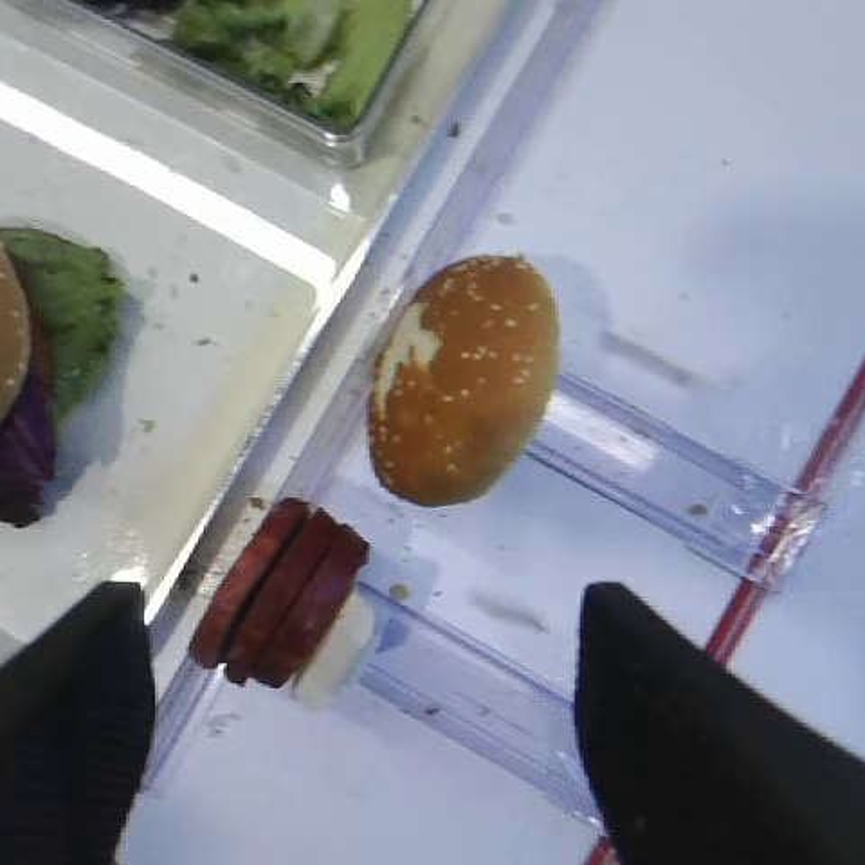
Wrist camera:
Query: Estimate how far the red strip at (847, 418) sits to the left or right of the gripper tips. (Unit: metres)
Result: 0.186 m to the right.
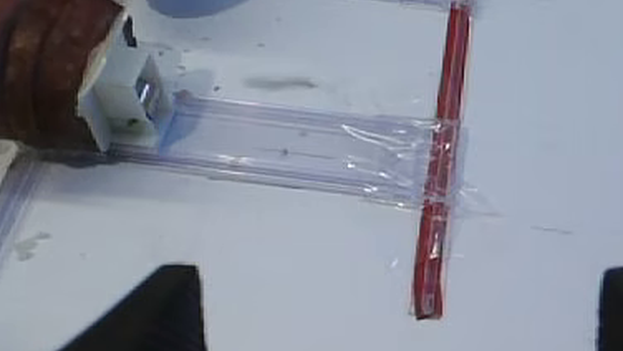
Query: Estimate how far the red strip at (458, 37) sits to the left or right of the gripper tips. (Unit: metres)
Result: 0.028 m to the right.
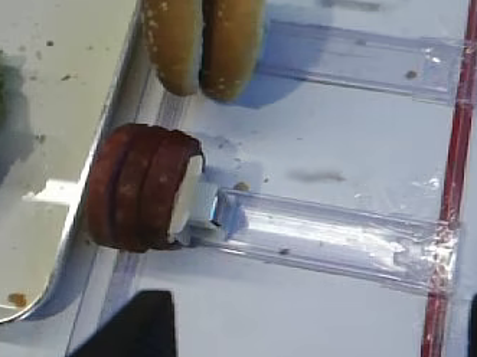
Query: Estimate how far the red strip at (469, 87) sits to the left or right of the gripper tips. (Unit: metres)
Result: 0.085 m to the right.
